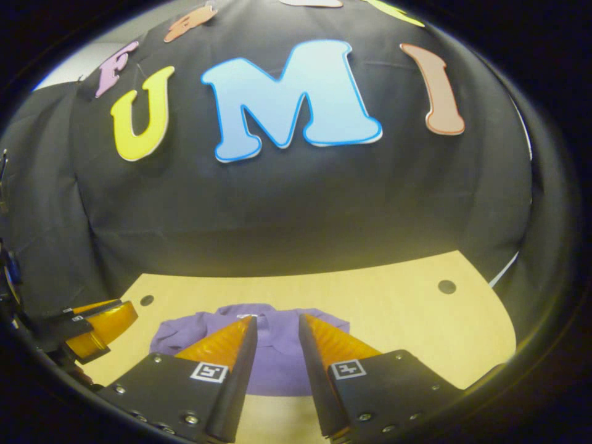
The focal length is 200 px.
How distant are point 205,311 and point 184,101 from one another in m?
0.59

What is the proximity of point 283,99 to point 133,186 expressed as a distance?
487 mm

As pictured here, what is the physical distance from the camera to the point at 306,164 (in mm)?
386

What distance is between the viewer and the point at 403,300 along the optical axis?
0.37m

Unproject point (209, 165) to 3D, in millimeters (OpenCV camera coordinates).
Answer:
(-192, -147, 400)

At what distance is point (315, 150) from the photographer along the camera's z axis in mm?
372

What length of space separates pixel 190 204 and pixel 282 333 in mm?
400

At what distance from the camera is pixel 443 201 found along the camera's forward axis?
1.363ft

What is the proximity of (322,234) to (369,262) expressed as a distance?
0.17m

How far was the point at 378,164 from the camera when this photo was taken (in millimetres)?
379

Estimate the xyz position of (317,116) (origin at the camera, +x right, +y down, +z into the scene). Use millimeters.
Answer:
(46, -232, 335)

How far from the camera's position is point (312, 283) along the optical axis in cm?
48.4

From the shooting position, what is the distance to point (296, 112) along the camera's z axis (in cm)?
33.4

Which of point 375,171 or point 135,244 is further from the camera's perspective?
point 135,244

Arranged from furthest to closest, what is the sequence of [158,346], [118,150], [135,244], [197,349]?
[135,244] > [118,150] > [158,346] > [197,349]

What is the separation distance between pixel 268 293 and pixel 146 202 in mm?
452

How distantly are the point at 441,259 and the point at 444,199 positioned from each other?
206 mm

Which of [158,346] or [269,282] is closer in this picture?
[158,346]

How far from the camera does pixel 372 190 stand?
40.9 centimetres

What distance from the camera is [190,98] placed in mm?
332

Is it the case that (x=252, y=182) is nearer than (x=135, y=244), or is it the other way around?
(x=252, y=182)

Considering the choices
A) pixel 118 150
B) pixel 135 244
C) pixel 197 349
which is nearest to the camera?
pixel 197 349

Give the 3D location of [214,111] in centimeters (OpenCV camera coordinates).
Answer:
(-17.2, -27.9, 34.7)
